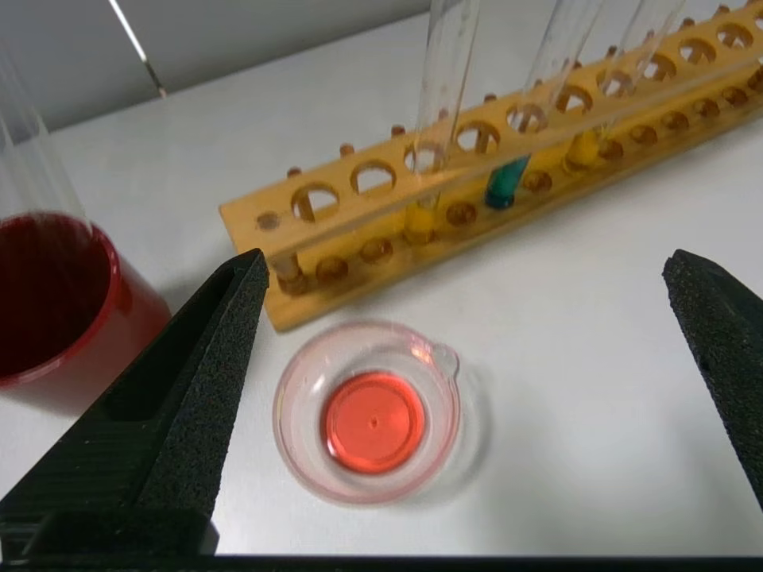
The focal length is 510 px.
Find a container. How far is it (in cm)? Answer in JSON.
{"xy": [369, 413], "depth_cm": 28.5}
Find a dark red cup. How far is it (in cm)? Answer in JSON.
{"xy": [17, 306], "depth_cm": 24.8}
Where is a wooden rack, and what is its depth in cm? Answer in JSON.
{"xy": [525, 151], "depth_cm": 26.9}
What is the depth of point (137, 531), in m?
0.060
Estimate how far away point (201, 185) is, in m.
0.354
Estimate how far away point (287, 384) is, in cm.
26.1
